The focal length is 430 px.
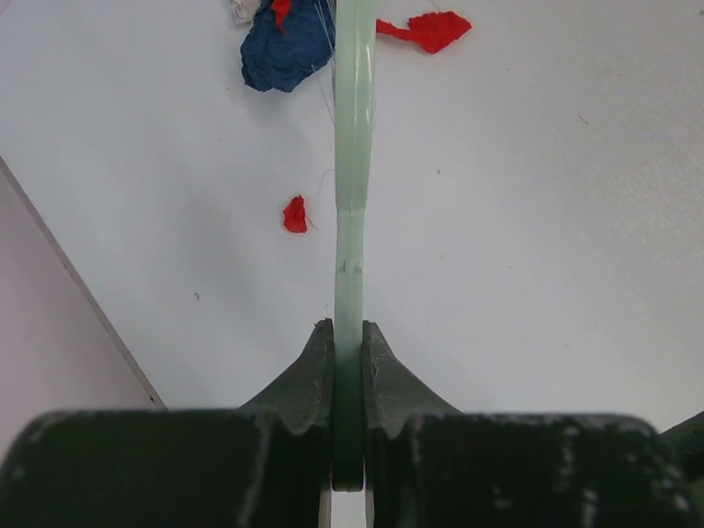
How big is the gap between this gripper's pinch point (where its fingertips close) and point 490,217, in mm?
241

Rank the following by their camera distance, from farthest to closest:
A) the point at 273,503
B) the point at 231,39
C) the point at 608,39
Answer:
the point at 231,39, the point at 608,39, the point at 273,503

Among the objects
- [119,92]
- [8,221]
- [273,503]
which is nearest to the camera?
[273,503]

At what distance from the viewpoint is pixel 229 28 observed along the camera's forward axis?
392 mm

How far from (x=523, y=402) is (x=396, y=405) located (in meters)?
0.325

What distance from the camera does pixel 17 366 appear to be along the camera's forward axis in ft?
1.291

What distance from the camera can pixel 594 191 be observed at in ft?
1.094

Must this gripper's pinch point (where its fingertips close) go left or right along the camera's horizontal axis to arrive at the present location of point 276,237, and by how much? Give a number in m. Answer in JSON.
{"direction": "left", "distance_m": 0.073}

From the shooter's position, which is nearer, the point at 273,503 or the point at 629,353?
the point at 273,503

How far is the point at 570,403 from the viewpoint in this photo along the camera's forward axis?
1.148 ft

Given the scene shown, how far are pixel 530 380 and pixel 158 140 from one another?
41.1 centimetres

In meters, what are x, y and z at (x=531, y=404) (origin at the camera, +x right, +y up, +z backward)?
(0.148, -0.114, -0.357)

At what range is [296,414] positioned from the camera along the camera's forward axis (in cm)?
7.1

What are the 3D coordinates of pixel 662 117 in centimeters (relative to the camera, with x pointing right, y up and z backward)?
(23.0, 11.4, -31.8)

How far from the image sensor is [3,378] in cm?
37.9

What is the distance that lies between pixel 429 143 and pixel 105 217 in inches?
13.36

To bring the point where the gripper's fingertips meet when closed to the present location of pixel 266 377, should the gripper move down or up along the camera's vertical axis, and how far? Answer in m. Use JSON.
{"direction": "down", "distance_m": 0.089}

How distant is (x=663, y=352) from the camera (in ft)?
1.087

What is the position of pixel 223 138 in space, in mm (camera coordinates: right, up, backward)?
(-126, 124, -404)

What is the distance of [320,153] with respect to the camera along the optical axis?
38.3cm

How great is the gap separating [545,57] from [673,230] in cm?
16.6

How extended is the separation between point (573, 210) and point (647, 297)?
88 millimetres

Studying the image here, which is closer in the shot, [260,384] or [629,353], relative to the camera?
[629,353]

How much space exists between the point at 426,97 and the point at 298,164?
0.412 ft

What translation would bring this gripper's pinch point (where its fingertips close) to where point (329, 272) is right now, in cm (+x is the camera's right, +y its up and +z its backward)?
(-2.2, 1.4, -24.1)

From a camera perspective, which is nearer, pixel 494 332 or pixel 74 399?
pixel 494 332

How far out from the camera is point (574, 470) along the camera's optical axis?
3.1cm
